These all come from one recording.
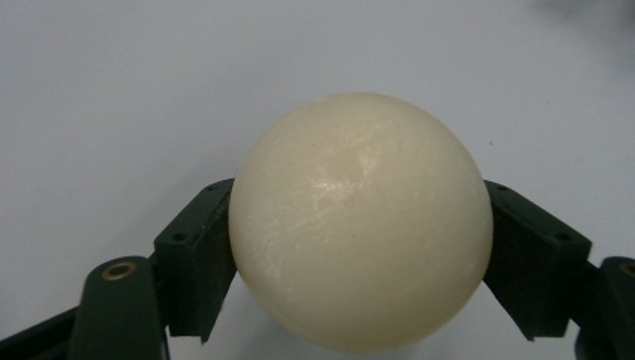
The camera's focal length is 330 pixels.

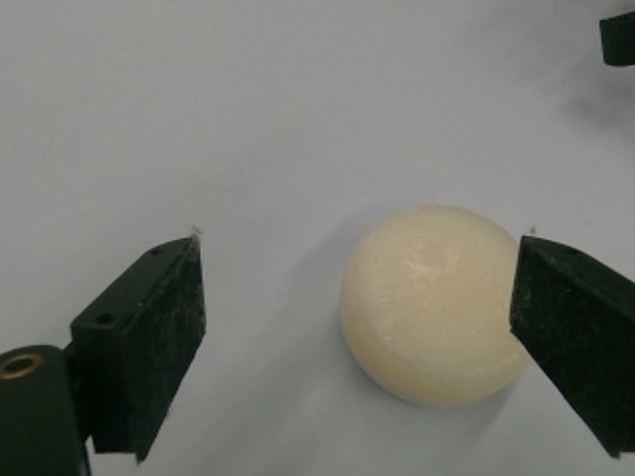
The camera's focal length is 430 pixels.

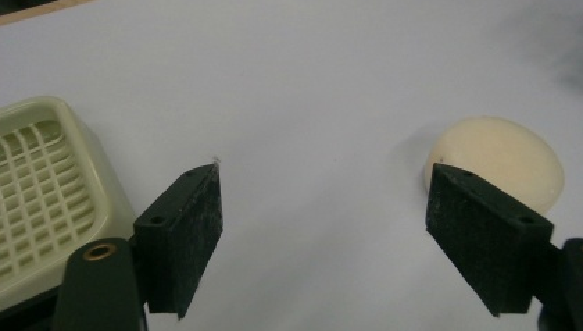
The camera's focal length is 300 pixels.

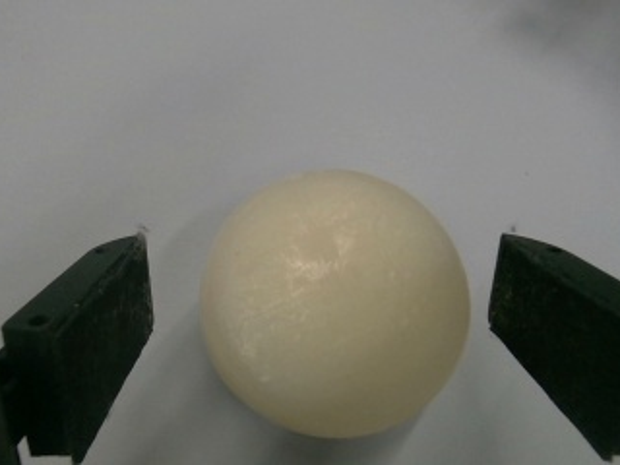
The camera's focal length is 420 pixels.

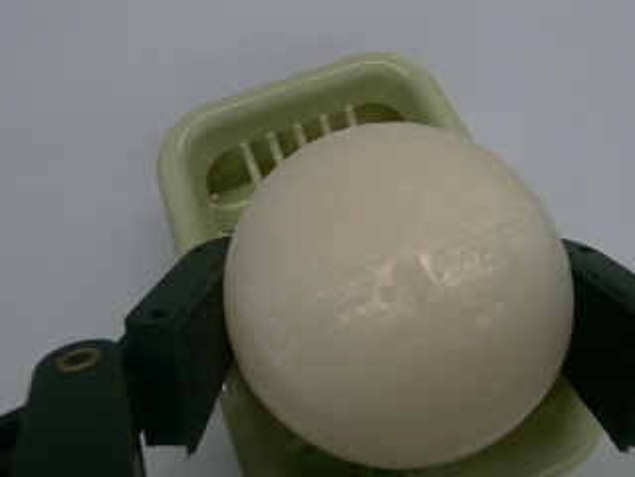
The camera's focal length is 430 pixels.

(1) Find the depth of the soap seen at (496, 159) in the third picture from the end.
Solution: 162mm
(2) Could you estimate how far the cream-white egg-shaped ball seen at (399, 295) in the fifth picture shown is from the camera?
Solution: 63mm
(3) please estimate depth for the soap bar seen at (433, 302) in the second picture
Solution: 137mm
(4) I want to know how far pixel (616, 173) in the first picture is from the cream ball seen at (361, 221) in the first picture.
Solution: 180mm
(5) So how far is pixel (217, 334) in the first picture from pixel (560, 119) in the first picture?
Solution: 207mm
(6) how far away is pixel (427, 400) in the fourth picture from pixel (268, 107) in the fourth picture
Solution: 118mm
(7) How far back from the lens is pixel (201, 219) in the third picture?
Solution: 82mm
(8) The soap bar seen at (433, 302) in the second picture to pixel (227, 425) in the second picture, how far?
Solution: 81mm
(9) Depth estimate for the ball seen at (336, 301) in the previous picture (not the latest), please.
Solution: 100mm
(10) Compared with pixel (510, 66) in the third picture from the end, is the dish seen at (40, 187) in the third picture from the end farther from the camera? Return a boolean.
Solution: false
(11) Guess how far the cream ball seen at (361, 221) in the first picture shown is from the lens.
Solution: 63mm
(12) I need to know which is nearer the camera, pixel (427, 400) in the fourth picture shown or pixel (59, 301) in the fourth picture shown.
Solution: pixel (59, 301) in the fourth picture shown
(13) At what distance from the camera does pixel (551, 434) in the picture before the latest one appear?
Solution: 125mm
